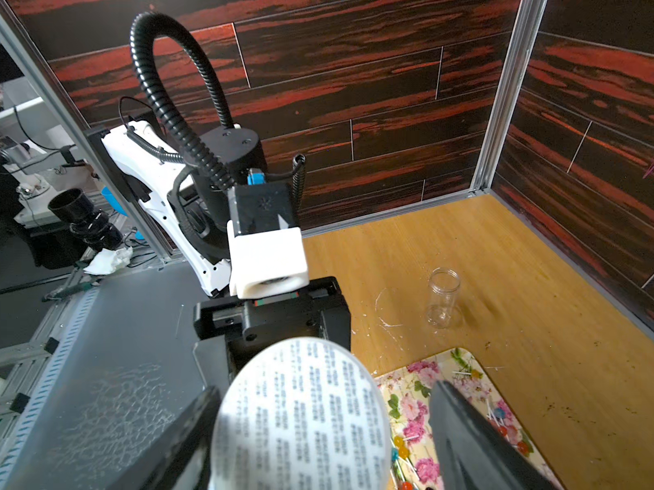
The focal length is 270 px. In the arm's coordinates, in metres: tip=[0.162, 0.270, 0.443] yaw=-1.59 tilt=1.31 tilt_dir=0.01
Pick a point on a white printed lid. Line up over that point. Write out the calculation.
White printed lid: at (300, 416)
Where the gripper would land: below the picture
Offset right in the picture ≈ -0.006 m
Offset up in the picture ≈ -0.008 m (measured parallel to the ground, though from here the point appears above the landing spot)
Picture right, in the arm's axes = (cos(yaw), sin(yaw)) = (cos(-1.59), sin(-1.59)) = (-0.019, -1.000)
Picture up, in the arm's axes = (-sin(yaw), cos(yaw)) = (1.000, -0.019)
Move = offset right × picture right + offset up × picture up = -0.006 × (-0.019, -1.000) + (-0.008) × (1.000, -0.019) = (-0.008, 0.006) m
Goal = tip + move = (0.162, 0.270) + (-0.008, 0.006) = (0.154, 0.276) m
Distance to move = √((-0.008)² + 0.006²) = 0.010 m
Lined up already (within 0.02 m)? 0.010 < 0.02, so yes
